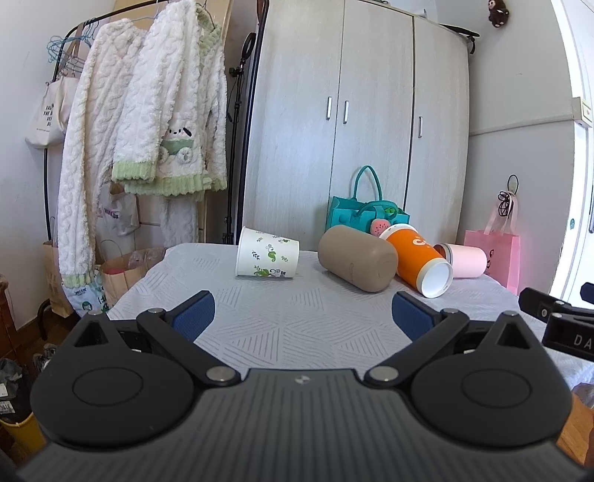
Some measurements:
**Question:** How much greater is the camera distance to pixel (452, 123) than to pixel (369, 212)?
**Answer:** 0.182 m.

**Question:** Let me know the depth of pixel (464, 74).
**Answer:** 1.063 m.

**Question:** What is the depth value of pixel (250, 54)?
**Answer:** 1.050 m.

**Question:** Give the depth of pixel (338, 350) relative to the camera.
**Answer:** 0.232 m.

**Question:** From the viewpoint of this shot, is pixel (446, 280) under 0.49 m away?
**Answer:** Yes.

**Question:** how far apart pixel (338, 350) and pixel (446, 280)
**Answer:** 0.224 m.

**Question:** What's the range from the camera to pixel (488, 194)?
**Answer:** 1.041 m.

